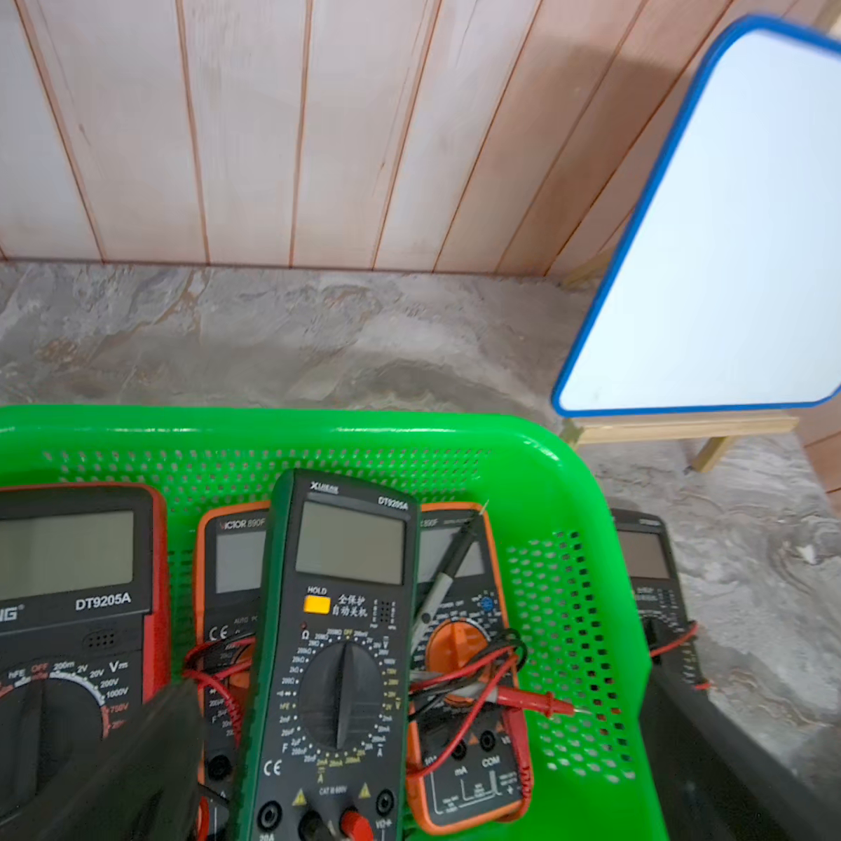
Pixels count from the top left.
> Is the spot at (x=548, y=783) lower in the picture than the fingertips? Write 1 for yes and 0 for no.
1
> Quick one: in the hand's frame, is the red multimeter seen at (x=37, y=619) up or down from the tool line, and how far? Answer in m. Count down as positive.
0.064
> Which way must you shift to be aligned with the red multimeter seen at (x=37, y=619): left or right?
left
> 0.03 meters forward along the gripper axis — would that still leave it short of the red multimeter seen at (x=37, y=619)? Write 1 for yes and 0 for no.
1
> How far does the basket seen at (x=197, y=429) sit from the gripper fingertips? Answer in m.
0.189
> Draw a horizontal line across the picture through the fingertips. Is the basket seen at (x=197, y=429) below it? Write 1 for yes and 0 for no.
0
